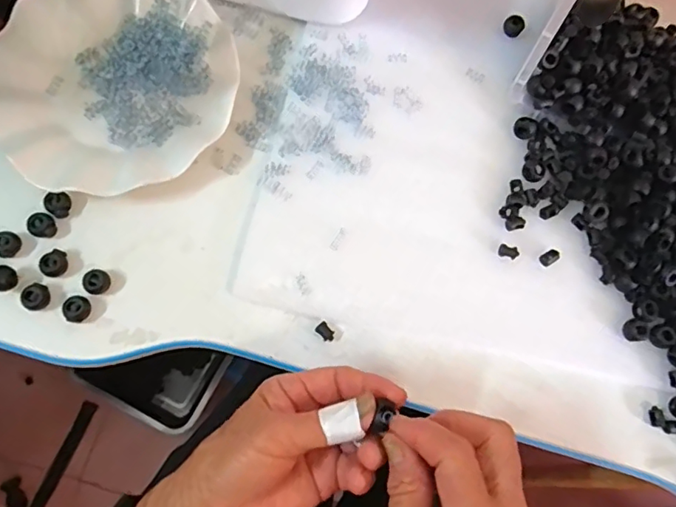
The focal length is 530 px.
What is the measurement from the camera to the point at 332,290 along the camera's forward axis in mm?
391

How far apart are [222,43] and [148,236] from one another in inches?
6.34

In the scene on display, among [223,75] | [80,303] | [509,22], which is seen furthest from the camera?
[509,22]

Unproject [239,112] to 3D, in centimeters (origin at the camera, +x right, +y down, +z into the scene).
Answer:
(-7.9, -11.2, 42.8)

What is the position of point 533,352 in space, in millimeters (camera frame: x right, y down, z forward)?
(145, 74, 391)

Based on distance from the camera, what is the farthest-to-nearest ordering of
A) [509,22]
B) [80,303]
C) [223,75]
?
[509,22] → [223,75] → [80,303]

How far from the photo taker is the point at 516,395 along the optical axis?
384 mm

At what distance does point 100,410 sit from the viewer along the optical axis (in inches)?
38.07

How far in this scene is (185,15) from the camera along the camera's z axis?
431mm

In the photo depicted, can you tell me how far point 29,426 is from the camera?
3.139 feet

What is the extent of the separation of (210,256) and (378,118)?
0.173 metres

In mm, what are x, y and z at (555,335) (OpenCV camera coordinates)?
(163, 62, 394)

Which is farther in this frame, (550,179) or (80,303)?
(550,179)

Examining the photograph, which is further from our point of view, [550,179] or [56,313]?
[550,179]

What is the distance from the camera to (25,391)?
961 mm

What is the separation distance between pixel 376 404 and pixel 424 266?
13.5 cm

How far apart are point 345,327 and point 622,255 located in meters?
0.216

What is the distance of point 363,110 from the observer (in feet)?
1.415

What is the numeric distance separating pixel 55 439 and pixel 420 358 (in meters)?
0.832

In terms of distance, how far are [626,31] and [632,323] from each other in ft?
0.790

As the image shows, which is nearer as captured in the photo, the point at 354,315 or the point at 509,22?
the point at 354,315

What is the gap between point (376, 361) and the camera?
38.9 centimetres

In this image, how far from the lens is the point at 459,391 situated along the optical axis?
1.262ft
